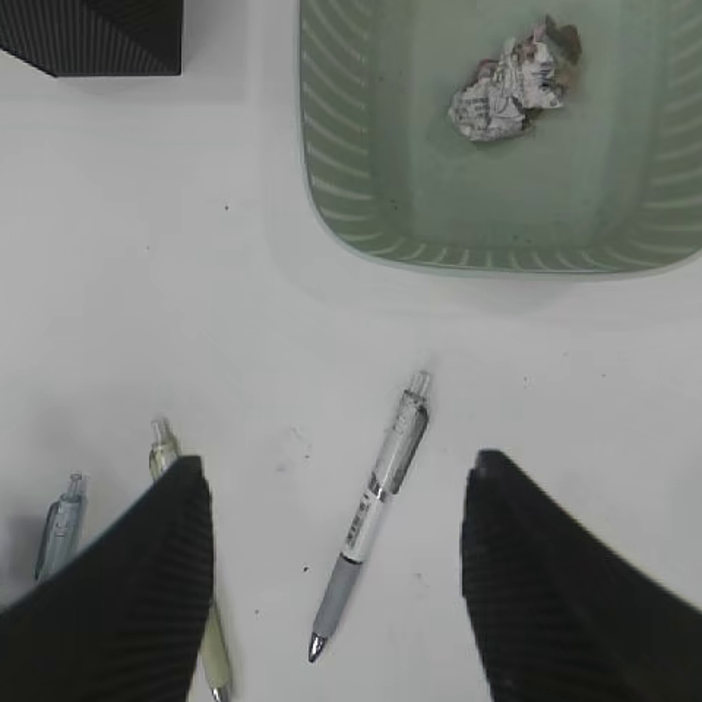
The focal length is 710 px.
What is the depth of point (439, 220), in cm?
33.2
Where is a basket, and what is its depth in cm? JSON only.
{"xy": [626, 179], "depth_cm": 31.4}
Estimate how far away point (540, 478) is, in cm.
33.3
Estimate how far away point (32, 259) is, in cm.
37.7
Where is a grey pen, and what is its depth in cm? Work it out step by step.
Pixel: (410, 424)
Edges: (312, 662), (429, 375)
Apparent size = √((429 − 312)² + (662 − 375)²) = 310 px
Physical size ≈ 15.2 cm
Depth = focal length × physical size ÷ apparent size = 710 × 15.2 ÷ 310 = 34.8 cm
